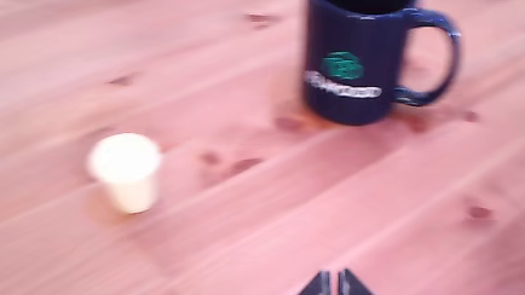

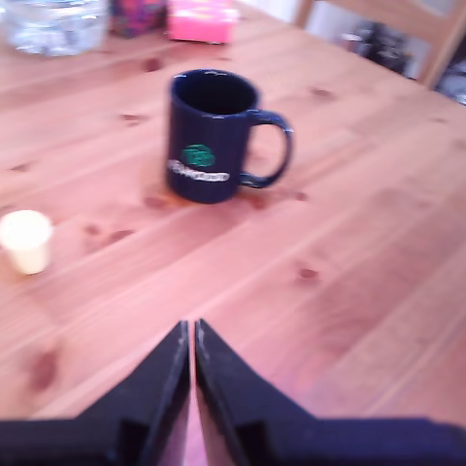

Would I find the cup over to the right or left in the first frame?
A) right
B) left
B
